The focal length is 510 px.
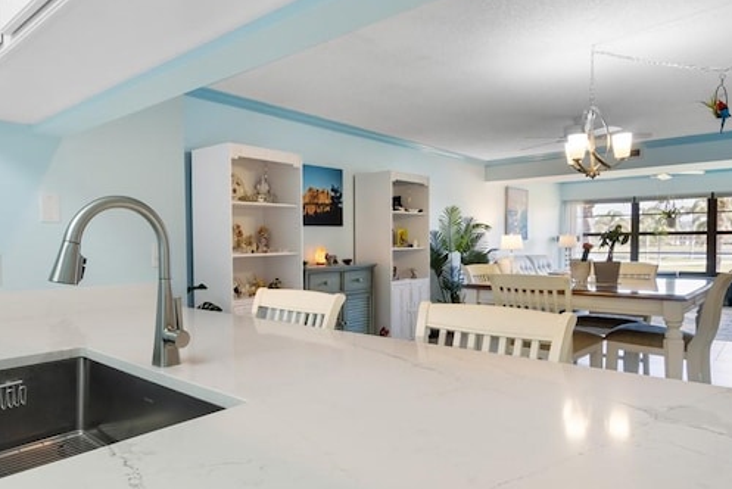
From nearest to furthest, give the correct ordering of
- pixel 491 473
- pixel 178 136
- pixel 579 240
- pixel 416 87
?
pixel 491 473, pixel 178 136, pixel 416 87, pixel 579 240

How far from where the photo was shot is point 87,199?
208 cm

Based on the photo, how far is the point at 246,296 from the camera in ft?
11.8

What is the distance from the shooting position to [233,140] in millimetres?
3929

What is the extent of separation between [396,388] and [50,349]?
96 centimetres

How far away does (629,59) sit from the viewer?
3.42 metres

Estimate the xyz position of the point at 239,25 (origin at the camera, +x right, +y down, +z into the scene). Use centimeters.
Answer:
(-30, -51, 119)

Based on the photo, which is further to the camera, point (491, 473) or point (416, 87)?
point (416, 87)

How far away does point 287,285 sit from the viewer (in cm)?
384

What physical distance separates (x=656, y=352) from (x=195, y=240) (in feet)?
9.63

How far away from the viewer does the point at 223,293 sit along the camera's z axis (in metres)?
3.27

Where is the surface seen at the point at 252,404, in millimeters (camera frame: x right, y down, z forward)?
(-198, 279, 880)

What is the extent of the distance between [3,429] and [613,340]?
3.17m

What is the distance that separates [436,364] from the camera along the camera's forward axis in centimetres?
116

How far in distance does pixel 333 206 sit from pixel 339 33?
362cm

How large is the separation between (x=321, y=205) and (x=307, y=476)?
4.12m

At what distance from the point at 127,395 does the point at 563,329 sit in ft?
3.38

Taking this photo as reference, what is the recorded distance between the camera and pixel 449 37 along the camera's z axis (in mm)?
2933

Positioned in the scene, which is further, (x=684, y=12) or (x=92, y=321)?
(x=684, y=12)

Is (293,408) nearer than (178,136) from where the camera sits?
Yes

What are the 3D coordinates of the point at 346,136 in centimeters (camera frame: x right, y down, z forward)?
(-20, -106, 504)

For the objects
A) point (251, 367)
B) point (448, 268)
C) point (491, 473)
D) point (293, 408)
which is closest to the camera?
point (491, 473)

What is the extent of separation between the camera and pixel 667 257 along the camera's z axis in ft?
31.1
